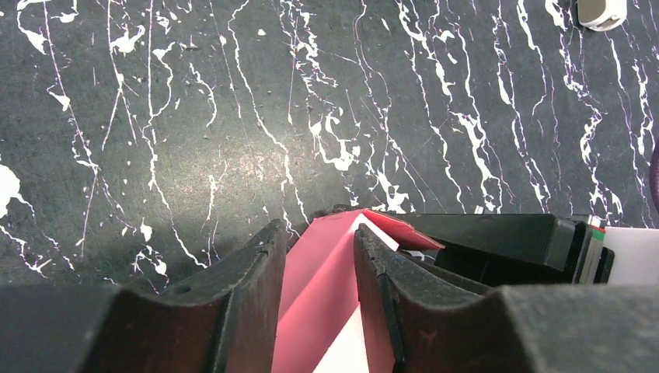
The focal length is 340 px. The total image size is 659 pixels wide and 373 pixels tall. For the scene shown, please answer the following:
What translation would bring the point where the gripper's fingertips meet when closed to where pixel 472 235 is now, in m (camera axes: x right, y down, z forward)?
(0.073, 0.004, 0.010)

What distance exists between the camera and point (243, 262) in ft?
0.316

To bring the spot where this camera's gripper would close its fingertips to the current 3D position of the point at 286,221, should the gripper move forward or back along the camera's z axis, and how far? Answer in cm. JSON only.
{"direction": "forward", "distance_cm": 7.2}

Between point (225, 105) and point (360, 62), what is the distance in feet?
0.353

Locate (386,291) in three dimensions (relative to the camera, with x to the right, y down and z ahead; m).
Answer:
(0.015, 0.024, 0.078)

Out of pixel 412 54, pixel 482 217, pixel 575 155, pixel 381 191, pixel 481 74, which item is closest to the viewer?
pixel 482 217

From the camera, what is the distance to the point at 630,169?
14.99 inches

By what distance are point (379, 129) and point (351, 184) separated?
49 millimetres

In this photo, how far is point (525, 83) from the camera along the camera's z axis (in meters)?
0.323

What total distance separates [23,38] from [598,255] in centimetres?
29.2

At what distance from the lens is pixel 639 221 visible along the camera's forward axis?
1.245 feet

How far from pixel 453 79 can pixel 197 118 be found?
21.2cm

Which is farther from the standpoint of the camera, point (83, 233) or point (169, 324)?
point (83, 233)

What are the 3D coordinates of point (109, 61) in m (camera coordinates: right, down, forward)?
(-0.121, -0.073, 0.189)

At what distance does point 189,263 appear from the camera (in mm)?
196

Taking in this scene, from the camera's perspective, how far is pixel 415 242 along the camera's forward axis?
0.584 ft

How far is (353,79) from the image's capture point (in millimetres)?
250

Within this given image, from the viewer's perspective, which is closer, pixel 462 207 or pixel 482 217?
pixel 482 217

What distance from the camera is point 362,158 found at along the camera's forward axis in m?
0.247

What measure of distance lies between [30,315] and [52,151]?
0.613 feet

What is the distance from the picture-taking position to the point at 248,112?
21.7 cm

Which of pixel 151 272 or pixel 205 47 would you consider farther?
pixel 205 47

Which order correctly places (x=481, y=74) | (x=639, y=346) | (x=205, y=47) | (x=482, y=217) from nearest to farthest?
(x=639, y=346), (x=482, y=217), (x=205, y=47), (x=481, y=74)

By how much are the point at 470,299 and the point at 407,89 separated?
22.8cm

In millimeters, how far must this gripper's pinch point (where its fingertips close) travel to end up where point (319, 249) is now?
23

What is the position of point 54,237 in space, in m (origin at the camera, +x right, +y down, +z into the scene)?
(-0.140, 0.025, 0.172)

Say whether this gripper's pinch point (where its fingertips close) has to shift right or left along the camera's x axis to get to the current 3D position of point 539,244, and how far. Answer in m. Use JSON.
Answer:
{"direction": "right", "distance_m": 0.090}
